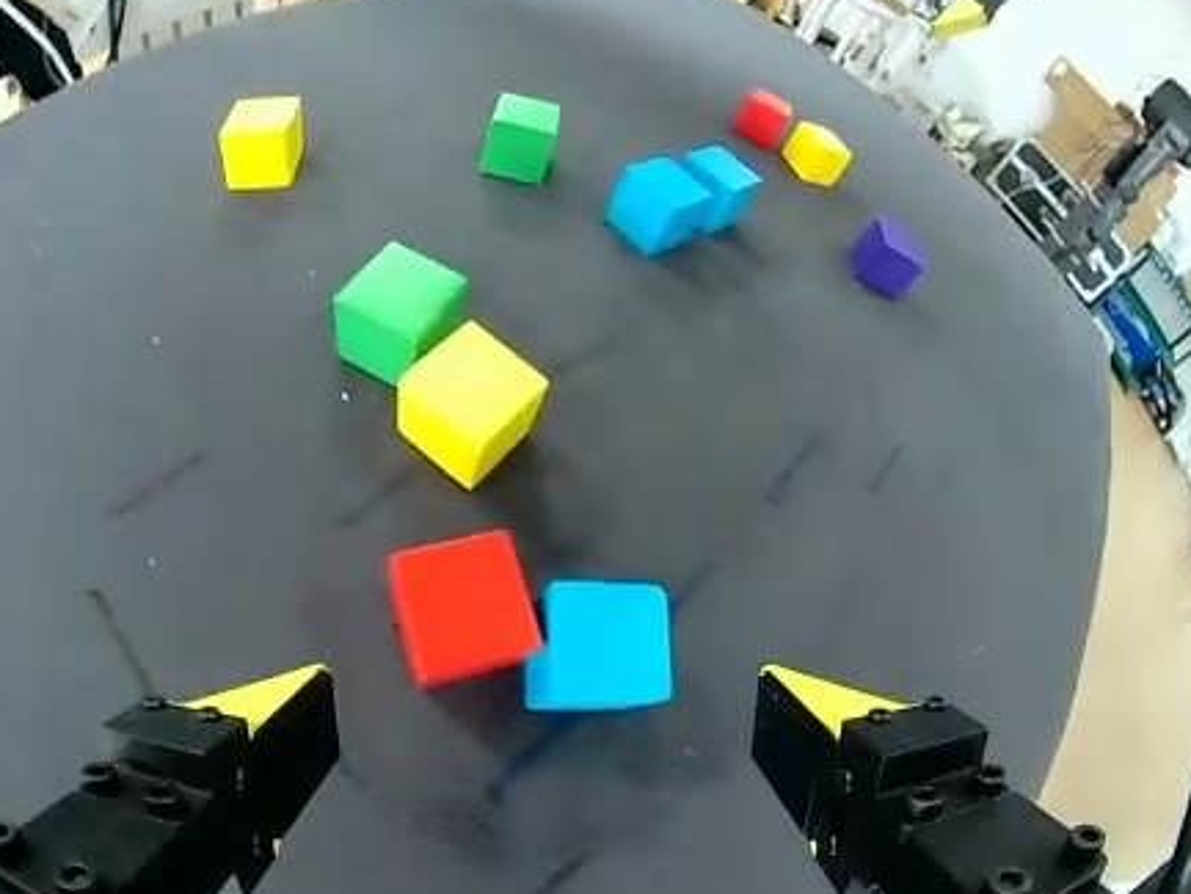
What's the z-distance of the small red cube at [459, 594] from the camera? I need it in inches. Round it. Digits only.

5

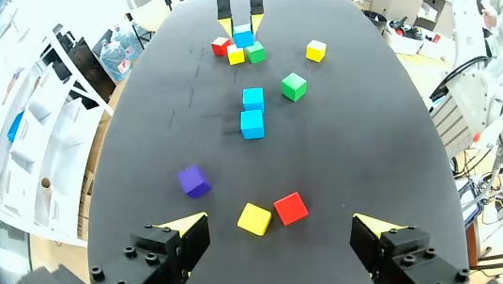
What's the z-distance of the purple cube at [193, 182] from the camera? I need it in inches. Round it. Digits only.

9

